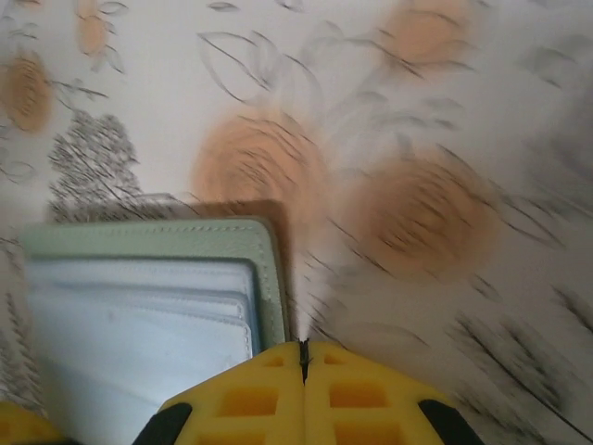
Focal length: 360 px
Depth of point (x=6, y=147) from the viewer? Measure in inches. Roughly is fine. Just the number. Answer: 6
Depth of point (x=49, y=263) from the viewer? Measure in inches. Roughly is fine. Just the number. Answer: 6
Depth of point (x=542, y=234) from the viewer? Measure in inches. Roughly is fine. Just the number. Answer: 3
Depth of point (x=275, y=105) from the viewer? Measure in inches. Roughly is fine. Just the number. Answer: 4
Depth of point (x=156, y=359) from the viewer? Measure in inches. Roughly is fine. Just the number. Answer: 5
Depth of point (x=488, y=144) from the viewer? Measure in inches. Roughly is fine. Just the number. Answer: 3
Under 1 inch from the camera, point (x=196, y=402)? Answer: nope
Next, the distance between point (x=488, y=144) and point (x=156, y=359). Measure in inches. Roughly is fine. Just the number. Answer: 4
